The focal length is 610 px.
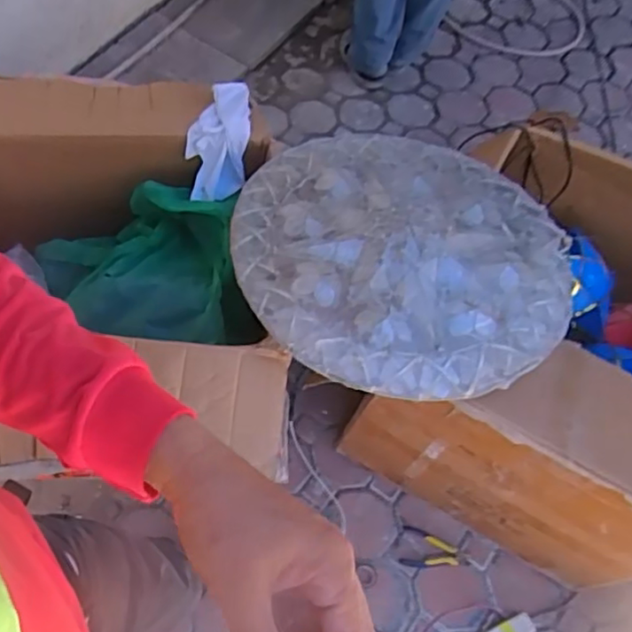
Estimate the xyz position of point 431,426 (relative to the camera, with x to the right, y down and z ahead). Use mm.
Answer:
(204, 219, 1240)

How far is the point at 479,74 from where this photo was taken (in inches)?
104.43

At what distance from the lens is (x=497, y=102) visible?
2.561m

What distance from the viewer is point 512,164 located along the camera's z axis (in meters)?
1.644

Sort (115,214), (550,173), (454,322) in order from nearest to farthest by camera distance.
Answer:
(454,322) → (115,214) → (550,173)

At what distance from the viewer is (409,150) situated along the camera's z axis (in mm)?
1443

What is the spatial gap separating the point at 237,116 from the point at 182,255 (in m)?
0.334

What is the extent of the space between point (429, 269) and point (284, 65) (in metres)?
1.671

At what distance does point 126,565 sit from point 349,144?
1086 mm

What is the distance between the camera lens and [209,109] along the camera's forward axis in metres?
1.393

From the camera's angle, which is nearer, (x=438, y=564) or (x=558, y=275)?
(x=558, y=275)

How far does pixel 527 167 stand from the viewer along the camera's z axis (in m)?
1.662

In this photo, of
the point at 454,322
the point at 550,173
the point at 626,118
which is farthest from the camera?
the point at 626,118

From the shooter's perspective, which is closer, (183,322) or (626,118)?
(183,322)

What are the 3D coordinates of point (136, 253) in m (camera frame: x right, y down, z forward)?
(-0.414, -0.142, 1.333)

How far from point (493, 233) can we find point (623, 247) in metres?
0.558

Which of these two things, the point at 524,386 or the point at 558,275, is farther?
the point at 558,275

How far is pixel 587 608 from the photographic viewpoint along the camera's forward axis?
1.493 metres

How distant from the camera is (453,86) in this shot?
8.441 feet

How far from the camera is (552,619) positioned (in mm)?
1461

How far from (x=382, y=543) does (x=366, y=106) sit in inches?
63.62

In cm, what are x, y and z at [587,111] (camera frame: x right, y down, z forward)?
(93.0, -73.1, 255.6)

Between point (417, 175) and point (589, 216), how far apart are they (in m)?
0.562
